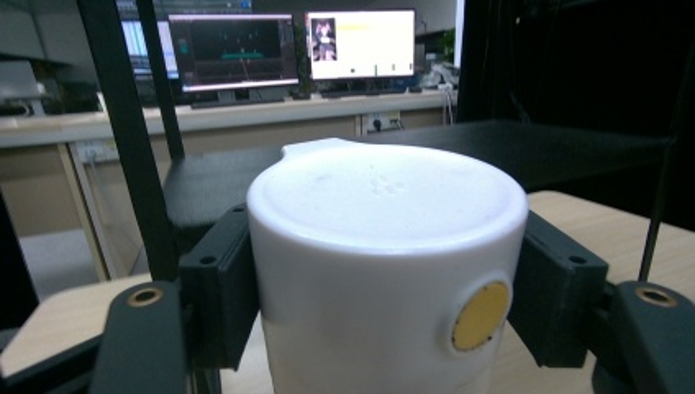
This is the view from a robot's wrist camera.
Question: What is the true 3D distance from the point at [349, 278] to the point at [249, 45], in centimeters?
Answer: 199.1 cm

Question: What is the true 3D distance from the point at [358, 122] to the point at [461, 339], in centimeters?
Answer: 159.7 cm

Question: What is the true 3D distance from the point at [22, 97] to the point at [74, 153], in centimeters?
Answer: 333.3 cm

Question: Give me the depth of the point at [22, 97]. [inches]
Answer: 136.5 in

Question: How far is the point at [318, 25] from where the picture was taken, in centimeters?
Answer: 185.1 cm

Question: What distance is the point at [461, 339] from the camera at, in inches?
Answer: 2.6 in

